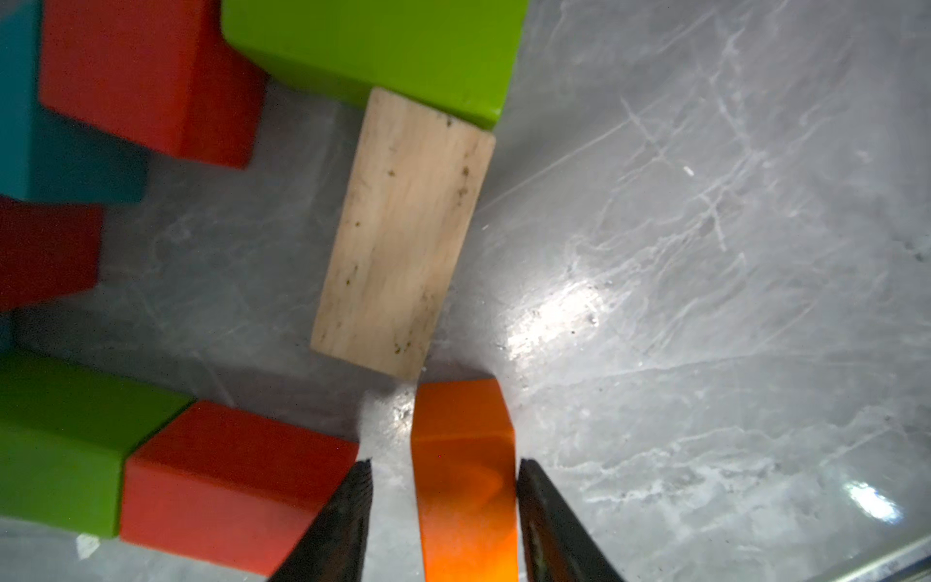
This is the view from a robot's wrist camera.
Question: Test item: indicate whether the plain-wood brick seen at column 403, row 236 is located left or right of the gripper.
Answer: left

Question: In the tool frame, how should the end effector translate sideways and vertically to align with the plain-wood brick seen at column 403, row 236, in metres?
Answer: 0.012 m to the left and 0.064 m up

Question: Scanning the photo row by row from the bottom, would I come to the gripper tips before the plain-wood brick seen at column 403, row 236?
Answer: yes

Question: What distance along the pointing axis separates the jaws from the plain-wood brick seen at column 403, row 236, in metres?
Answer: about 0.011 m

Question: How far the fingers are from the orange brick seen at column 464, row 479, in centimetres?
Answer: about 0.7 cm

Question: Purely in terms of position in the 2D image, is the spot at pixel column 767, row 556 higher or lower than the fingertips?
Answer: lower

